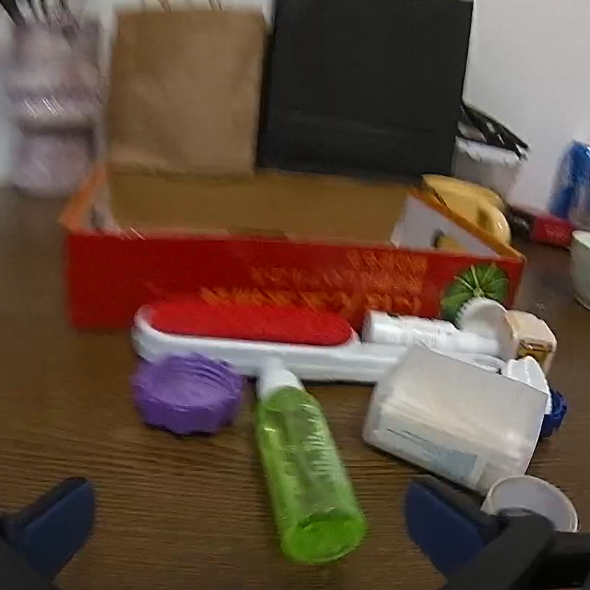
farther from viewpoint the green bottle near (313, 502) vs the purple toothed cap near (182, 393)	The purple toothed cap.
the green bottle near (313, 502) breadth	0.033 meters.
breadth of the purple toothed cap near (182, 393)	0.054 meters.
